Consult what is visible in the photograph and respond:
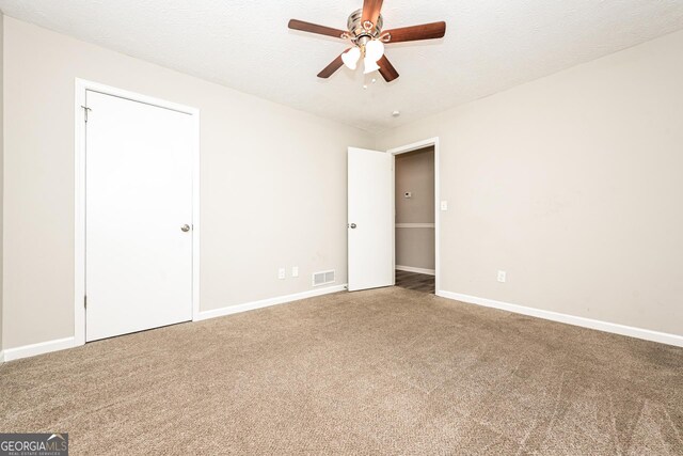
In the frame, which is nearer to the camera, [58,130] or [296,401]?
[296,401]

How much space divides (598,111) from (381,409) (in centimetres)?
315

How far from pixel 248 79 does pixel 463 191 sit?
2.87m

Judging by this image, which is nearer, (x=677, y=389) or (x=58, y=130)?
(x=677, y=389)

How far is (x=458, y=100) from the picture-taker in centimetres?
332

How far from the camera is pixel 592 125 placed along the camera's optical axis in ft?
8.13

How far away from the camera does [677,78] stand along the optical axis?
2.10m

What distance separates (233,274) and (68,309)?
1306mm

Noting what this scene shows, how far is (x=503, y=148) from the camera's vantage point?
3.08 meters

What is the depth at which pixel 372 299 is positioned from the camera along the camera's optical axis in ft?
11.4

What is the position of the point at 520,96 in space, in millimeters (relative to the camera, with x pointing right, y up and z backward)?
(1982, 1455, -2934)

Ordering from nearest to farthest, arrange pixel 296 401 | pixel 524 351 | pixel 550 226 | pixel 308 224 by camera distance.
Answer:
1. pixel 296 401
2. pixel 524 351
3. pixel 550 226
4. pixel 308 224

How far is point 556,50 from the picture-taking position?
7.63 feet

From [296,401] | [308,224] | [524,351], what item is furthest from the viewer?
[308,224]

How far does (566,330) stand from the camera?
7.93 ft

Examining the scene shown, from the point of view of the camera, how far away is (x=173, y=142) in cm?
264

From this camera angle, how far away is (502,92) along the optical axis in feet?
10.1

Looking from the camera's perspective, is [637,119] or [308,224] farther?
[308,224]

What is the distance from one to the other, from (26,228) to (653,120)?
16.6ft

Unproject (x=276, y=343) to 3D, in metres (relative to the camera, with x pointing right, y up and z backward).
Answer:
(-0.54, -0.96, -2.20)

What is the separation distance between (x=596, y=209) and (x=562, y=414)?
6.64 ft

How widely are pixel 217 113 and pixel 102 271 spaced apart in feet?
6.16

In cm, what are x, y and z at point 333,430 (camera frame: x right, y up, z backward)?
(-4, -95, -124)
